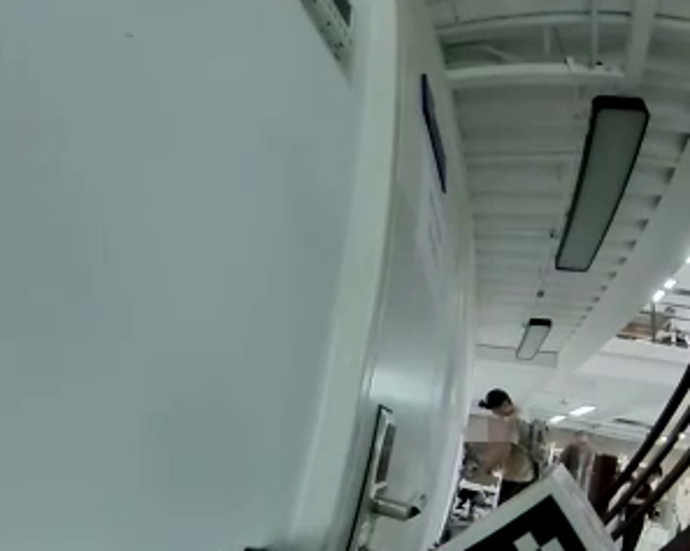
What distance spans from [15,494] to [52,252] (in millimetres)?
87

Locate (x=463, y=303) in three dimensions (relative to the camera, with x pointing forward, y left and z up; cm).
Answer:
(165.4, -54.2, -11.2)

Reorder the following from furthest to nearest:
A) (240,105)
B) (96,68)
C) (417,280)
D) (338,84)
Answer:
1. (417,280)
2. (338,84)
3. (240,105)
4. (96,68)

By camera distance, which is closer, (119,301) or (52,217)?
(52,217)

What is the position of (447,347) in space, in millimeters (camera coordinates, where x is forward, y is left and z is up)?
(1121, -328, -215)

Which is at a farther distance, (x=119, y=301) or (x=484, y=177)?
(x=484, y=177)

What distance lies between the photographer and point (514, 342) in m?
4.820

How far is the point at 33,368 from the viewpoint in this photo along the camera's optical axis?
82 millimetres

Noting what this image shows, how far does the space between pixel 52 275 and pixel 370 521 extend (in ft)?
1.577

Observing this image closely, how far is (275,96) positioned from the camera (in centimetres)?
23.7

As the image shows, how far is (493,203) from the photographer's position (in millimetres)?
2349

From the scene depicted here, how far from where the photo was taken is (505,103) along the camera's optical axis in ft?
5.434

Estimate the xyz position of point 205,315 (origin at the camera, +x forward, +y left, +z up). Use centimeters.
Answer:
(16.4, 6.8, -1.8)

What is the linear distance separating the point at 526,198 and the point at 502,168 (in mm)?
314

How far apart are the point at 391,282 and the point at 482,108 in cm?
159.9

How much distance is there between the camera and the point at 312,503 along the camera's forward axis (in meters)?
0.248

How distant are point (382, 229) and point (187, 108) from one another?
0.709 ft

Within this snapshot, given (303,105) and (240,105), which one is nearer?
(240,105)

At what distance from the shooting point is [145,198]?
0.135m

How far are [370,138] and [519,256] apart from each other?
281.8cm

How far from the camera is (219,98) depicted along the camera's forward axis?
18.5 cm

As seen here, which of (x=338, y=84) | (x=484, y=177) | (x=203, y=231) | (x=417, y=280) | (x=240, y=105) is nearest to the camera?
(x=203, y=231)

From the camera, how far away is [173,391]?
0.140m
